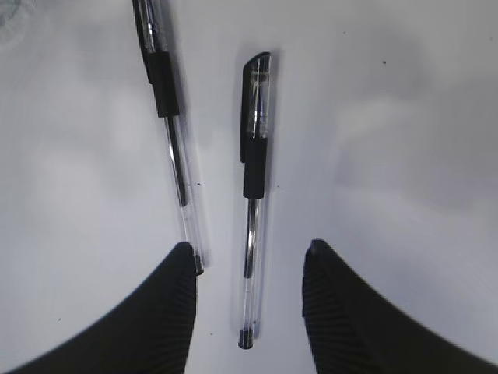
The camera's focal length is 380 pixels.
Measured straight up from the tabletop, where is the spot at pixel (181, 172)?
0.000 m
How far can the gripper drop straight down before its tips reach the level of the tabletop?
0.073 m
